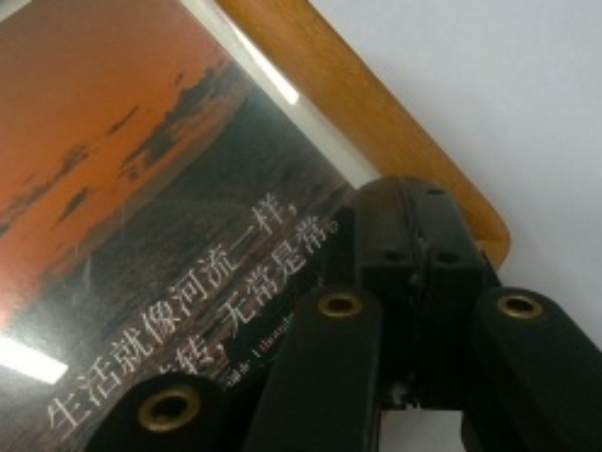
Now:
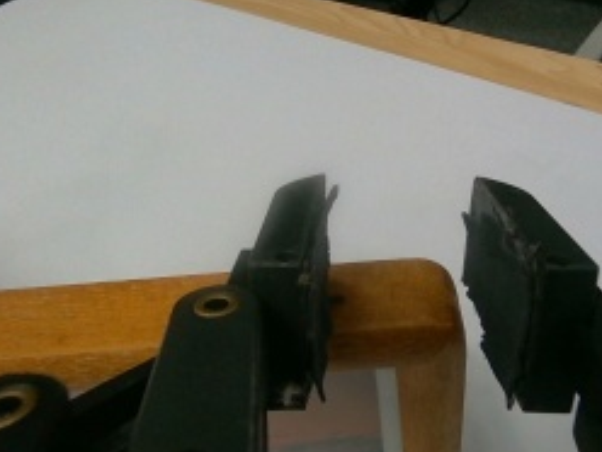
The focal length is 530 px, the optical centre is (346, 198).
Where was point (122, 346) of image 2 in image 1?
moved
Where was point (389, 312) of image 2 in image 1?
moved
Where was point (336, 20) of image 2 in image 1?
out of view
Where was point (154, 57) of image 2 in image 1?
out of view
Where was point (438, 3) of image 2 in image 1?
out of view
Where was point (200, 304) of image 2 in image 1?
on the gripper
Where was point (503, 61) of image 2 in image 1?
out of view
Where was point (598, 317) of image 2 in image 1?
on the gripper
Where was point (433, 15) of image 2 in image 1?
out of view
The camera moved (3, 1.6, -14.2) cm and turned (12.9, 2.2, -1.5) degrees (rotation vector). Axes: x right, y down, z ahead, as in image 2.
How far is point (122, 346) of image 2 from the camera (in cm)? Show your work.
Match in image 1: it moved, so can't triangulate
Depth by eye ≈ 9.2 cm
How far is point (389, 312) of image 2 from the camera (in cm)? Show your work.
Match in image 1: it moved, so can't triangulate
Depth by eye ≈ 9.6 cm
